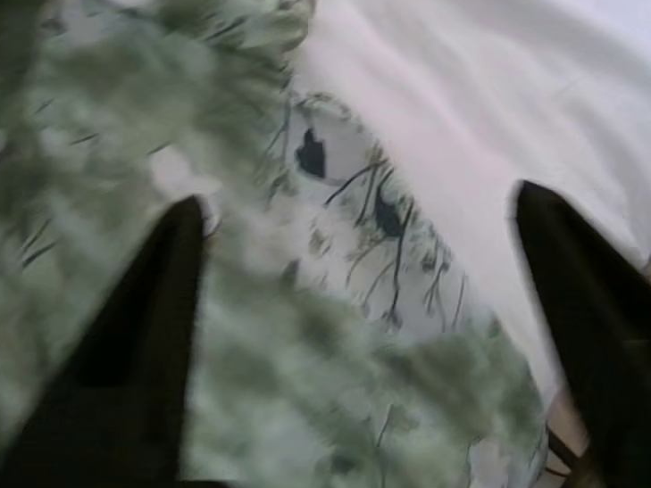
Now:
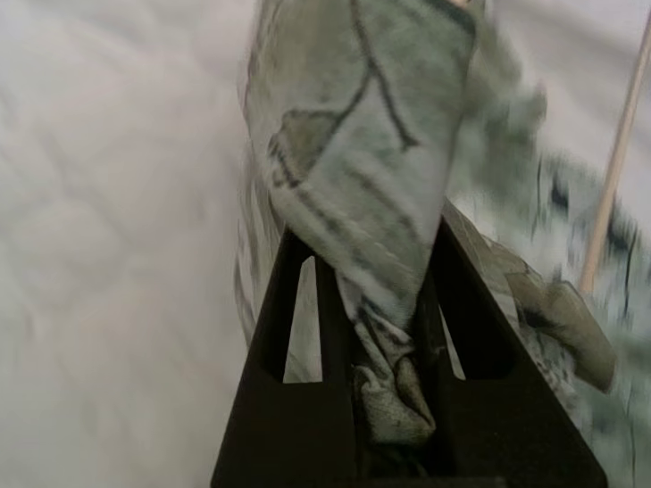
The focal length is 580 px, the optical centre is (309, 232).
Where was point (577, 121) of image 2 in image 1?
[364, 41]
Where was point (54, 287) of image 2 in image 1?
out of view
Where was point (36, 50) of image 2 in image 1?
out of view
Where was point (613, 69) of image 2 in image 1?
out of view
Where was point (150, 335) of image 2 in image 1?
out of view
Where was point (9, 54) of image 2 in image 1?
out of view
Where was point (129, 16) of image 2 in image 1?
out of view
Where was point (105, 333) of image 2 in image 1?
out of view
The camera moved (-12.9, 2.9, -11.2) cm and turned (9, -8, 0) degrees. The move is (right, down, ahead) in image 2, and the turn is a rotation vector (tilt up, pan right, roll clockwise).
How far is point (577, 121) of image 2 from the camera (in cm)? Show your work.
Same point in image 1: (364, 41)
Lens distortion: small
Without the rotation = (364, 41) rotated by (-9, 8, 0) degrees = (444, 135)
Disparity in x = 444 - 577 = -133 px
Pixels from centre = 444 - 309 = 135 px
Depth = (focal length * move right - pixels from centre * move ahead) / disparity = (580 * (-12.9) - 135 * (-11.2)) / (-133) = (-7482 - (-1512)) / (-133) = -5970 / (-133) = 44.9 cm
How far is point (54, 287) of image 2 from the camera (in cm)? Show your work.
Same point in image 1: out of view, so can't triangulate
Estimated depth: about 33.4 cm
